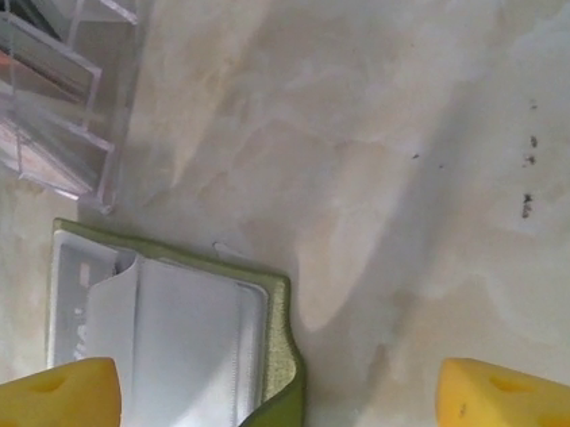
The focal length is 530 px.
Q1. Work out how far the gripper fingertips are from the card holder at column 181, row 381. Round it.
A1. The straight-line distance between the gripper tips and the card holder at column 181, row 381 is 13 cm.

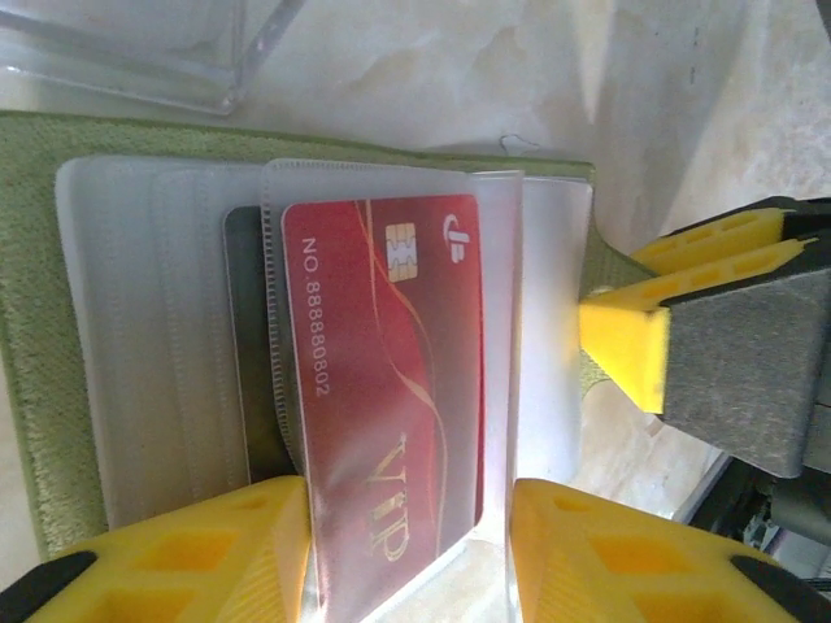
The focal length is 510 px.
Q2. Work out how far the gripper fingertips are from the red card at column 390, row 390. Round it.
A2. The straight-line distance between the gripper tips and the red card at column 390, row 390 is 2 cm.

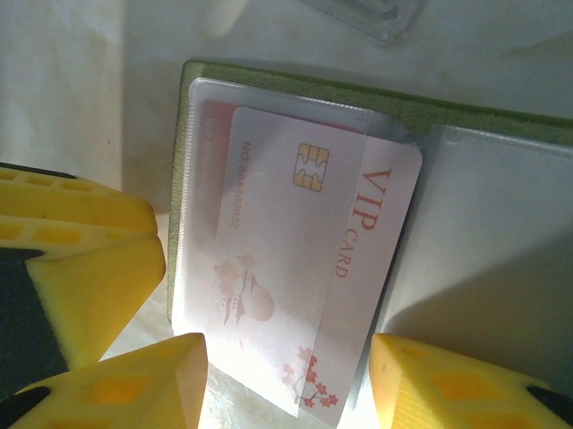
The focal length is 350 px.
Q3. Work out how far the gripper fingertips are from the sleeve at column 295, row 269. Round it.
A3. The straight-line distance between the gripper tips and the sleeve at column 295, row 269 is 2 cm.

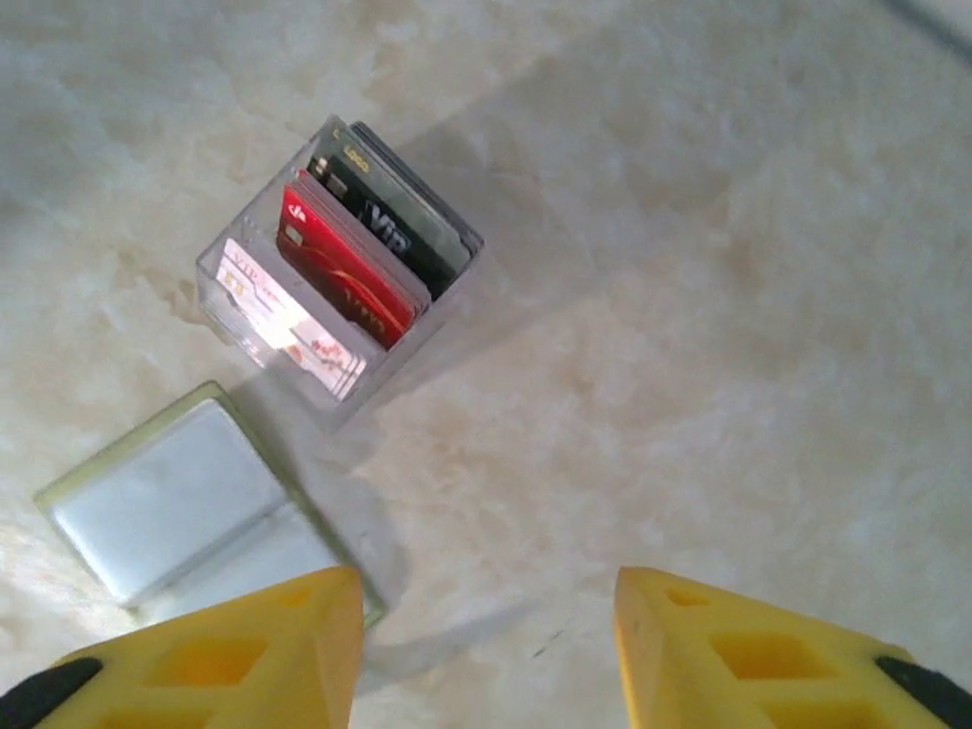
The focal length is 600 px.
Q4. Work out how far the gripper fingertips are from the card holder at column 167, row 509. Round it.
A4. The straight-line distance between the gripper tips and the card holder at column 167, row 509 is 27 cm.

